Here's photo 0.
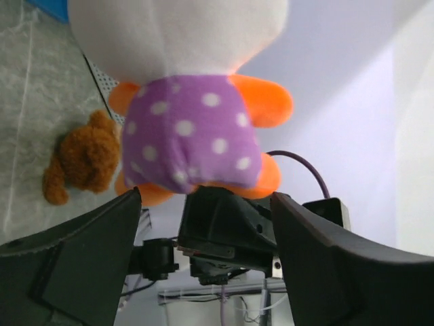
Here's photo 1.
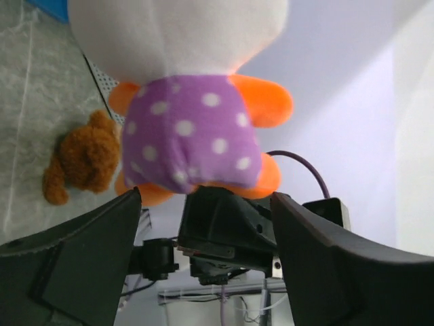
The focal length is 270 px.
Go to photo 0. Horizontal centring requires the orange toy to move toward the right.
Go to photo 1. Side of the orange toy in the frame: left.
